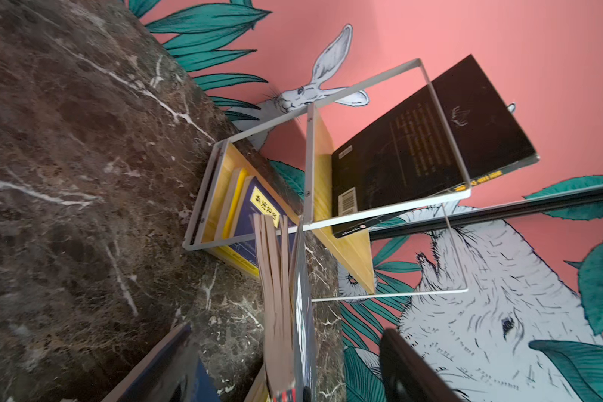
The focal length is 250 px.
### how much left or right till im lined up with the dark book @ (394, 164)
Roughly is fine.
5 in right

### Is the yellow label @ (260, 200) right of the gripper or left of it?
left

### Along the gripper's forward direction, how far do the fingertips have left to the yellow label @ (260, 200)? Roughly is fine.
around 14 in

### Along the approach axis, how far is the dark book @ (394, 164) ahead of the jaws? Roughly is fine.
around 9 in

